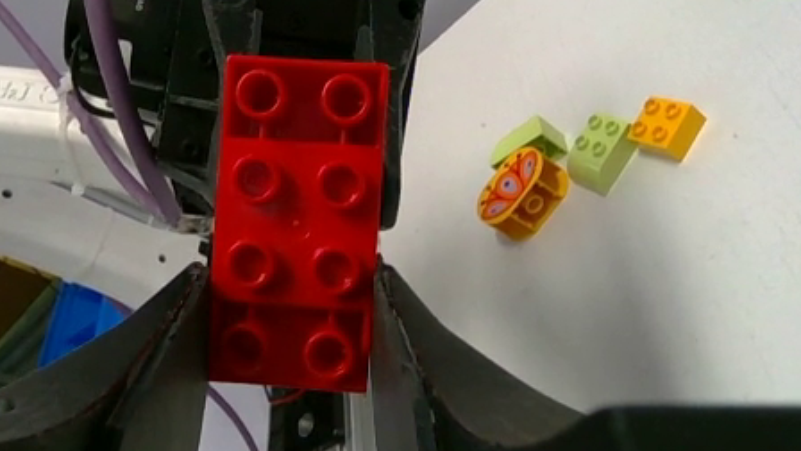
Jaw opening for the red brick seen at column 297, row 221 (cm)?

It's about 3.1cm across.

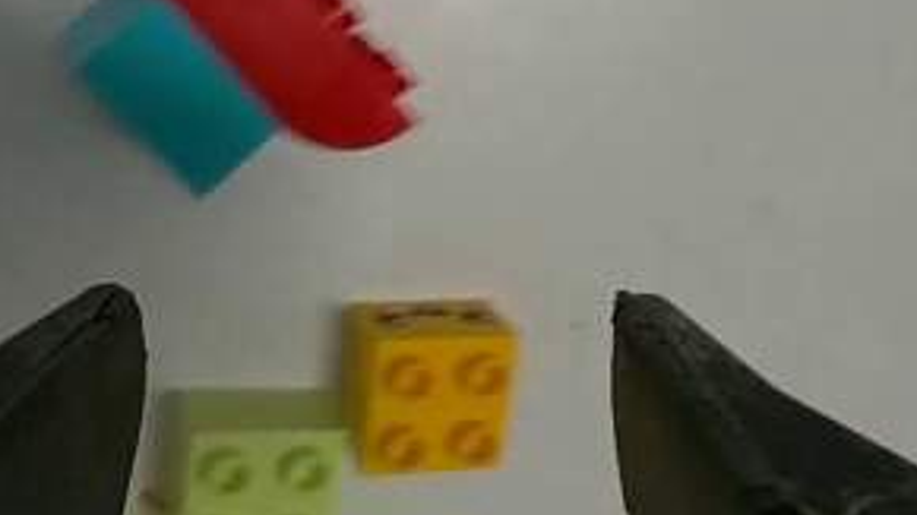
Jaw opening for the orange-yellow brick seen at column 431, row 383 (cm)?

It's about 3.7cm across.

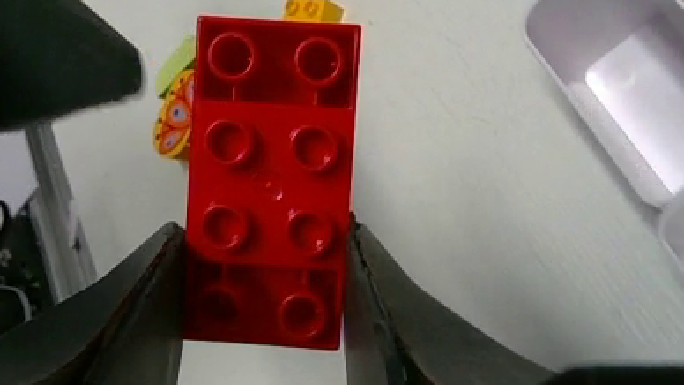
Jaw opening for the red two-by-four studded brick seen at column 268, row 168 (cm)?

It's about 3.1cm across.

